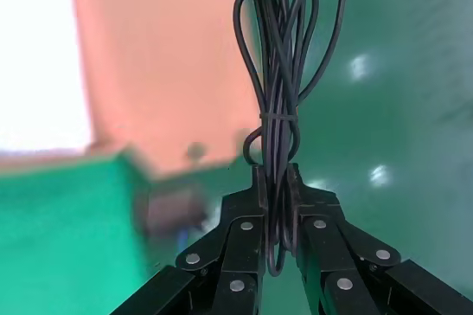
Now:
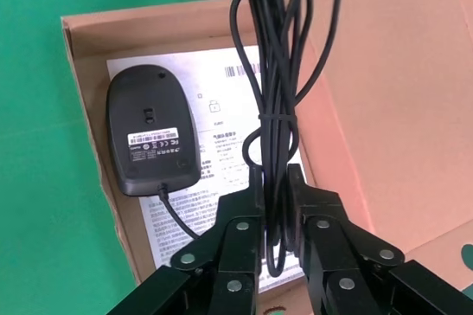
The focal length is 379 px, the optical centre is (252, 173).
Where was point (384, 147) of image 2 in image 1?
[170, 48]
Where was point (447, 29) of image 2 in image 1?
out of view
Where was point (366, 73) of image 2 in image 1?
out of view
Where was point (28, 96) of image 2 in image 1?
out of view
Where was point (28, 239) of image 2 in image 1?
out of view
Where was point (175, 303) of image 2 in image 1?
on the gripper
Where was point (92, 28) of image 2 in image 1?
out of view
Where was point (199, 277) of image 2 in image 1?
on the gripper
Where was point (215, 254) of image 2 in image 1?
on the gripper
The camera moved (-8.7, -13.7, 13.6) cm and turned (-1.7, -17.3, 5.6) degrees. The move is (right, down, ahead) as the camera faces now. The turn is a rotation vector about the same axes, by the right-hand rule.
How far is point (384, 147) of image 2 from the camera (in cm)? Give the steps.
In image 1: (170, 48)
Lens distortion: small
Corrected for the turn = (170, 48) rotated by (1.7, 17.3, -5.6) degrees = (273, 41)
Disparity in x = 273 - 384 = -111 px
Pixels from centre = 273 - 252 = 21 px
Depth = (focal length * move right - pixels from centre * move ahead) / disparity = (379 * (-8.7) - 21 * 13.6) / (-111) = (-3297.3 - 285.6) / (-111) = -3582.9 / (-111) = 32.3 cm
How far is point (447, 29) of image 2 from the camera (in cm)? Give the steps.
In image 1: out of view, so can't triangulate
Depth by eye ≈ 36.2 cm
